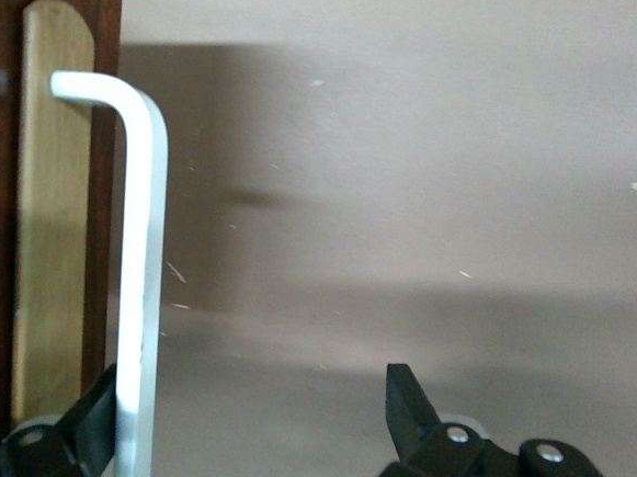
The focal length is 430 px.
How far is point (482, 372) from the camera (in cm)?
24.9
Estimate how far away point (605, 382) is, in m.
0.238
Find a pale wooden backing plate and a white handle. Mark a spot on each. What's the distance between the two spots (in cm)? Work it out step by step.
Pale wooden backing plate: pixel (58, 41), depth: about 12.5 cm
White handle: pixel (94, 88), depth: about 11.9 cm
Difference across the image: about 2.1 cm
Depth difference = 12.5 - 11.9 = 0.6 cm
Straight-line distance = sqrt(difference across the image^2 + depth difference^2) = sqrt(2.1^2 + 0.6^2) = 2.2 cm
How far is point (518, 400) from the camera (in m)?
0.247
